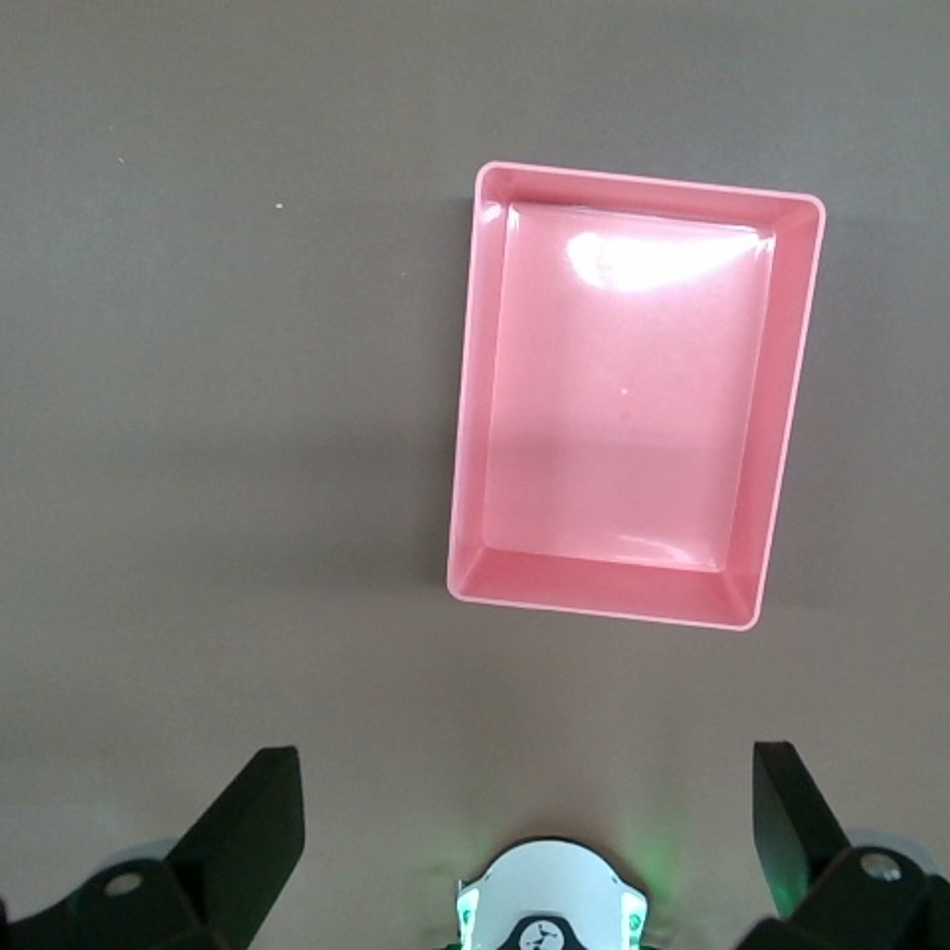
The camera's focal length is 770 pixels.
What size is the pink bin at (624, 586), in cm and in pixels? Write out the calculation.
True size ≈ 32.4 cm
Opposite edges: (605, 616), (652, 179)
Apparent size = √((652 - 605)² + (616 - 179)²) = 440 px
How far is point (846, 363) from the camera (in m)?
0.64
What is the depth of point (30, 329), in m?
0.65
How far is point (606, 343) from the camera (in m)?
0.64
